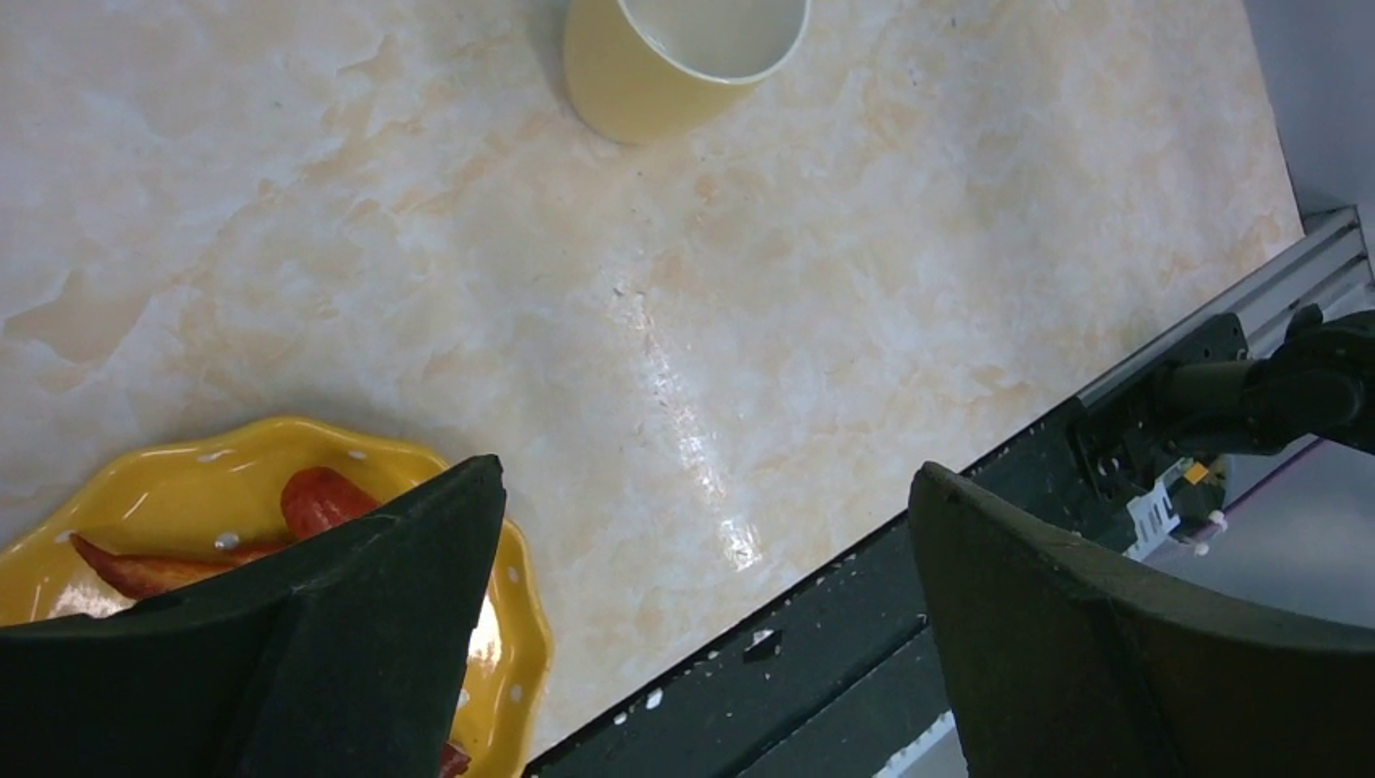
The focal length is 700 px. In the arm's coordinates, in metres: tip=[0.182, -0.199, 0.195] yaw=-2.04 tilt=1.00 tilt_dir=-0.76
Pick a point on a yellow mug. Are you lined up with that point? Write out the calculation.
Yellow mug: at (642, 49)
Where the gripper would land if lowered vertically: (531, 455)
Error right in the image: about 0.015 m
Error up in the image: about 0.140 m
Image right, in the arm's axes = (cos(yaw), sin(yaw)) = (cos(-2.04), sin(-2.04)) = (-0.452, -0.892)
Image up, in the arm's axes = (-sin(yaw), cos(yaw)) = (0.892, -0.452)
Move = error right * image right + error up * image up = 0.015 * (-0.452, -0.892) + 0.140 * (0.892, -0.452) = (0.118, -0.077) m
New position = tip + move = (0.182, -0.199) + (0.118, -0.077) = (0.300, -0.276) m
Distance to move = sqrt(0.118^2 + (-0.077)^2) = 0.141 m
Lined up (within 0.02 m)? 0.141 >= 0.02, so no
